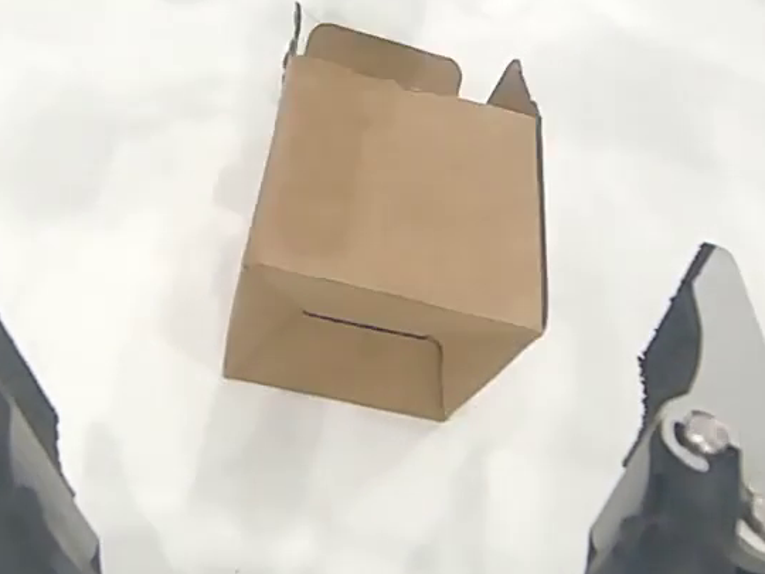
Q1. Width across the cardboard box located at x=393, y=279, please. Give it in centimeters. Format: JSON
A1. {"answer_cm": 8.1}

